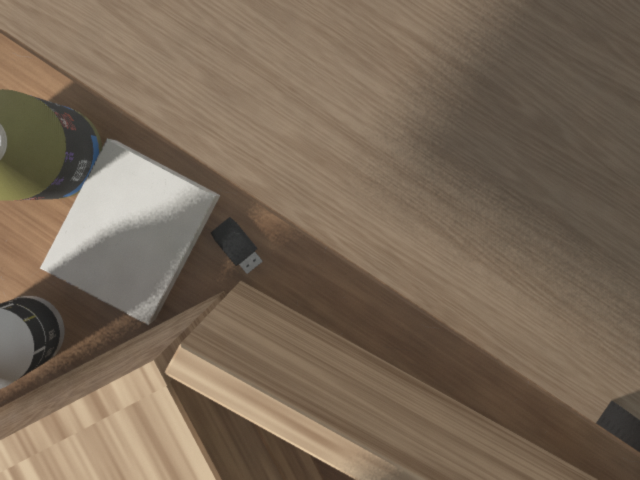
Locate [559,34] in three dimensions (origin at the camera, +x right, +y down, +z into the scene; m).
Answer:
(0.323, -0.277, 1.650)

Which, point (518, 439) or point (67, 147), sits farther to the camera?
point (518, 439)

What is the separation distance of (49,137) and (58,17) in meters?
0.993

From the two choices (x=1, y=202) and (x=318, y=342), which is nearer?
(x=318, y=342)

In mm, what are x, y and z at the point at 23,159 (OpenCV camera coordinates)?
(-168, -45, 691)

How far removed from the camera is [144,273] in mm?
825

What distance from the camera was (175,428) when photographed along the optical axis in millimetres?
504

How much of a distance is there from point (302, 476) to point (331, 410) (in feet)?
1.057

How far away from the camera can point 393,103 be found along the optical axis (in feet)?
5.428

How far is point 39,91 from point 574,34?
97.5cm

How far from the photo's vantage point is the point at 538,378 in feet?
5.473

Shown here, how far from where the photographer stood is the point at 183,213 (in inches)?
32.39

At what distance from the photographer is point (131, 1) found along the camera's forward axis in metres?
1.651

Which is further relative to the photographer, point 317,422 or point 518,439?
point 518,439

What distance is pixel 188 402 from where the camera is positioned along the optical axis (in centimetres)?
67.8

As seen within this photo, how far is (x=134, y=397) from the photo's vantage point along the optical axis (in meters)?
0.504

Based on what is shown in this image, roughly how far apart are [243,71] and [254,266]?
33.05 inches
